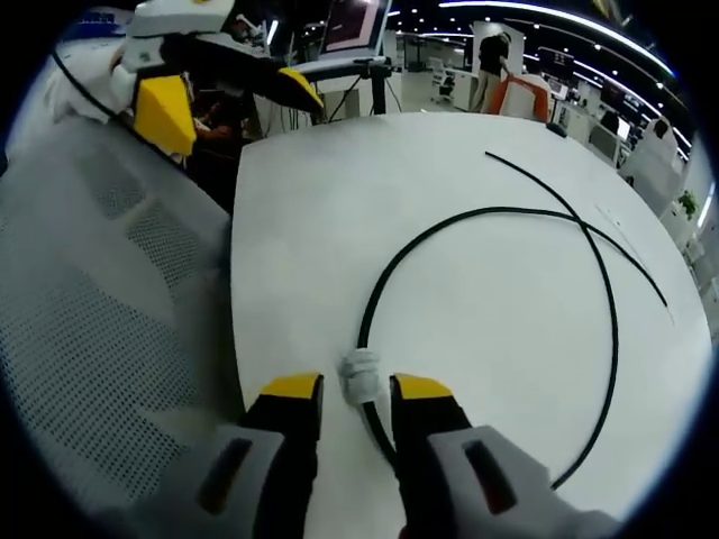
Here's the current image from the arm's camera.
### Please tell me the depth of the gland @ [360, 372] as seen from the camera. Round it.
13 centimetres

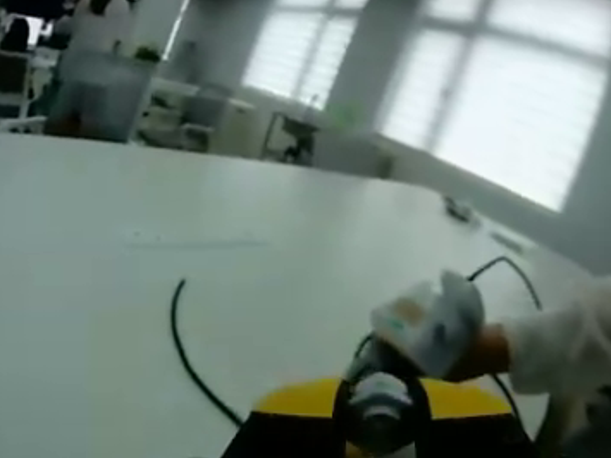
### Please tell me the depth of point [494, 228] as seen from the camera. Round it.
165 centimetres

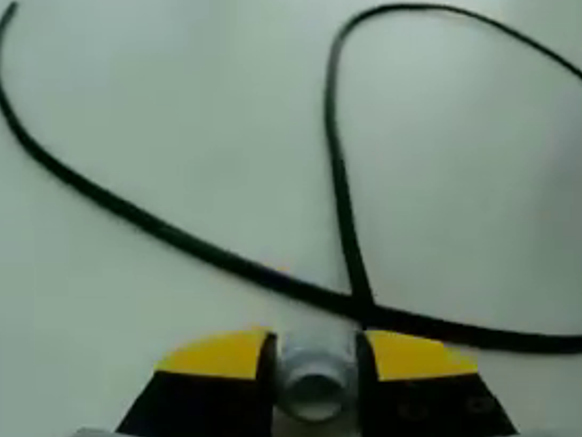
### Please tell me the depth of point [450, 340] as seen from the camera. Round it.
14 centimetres

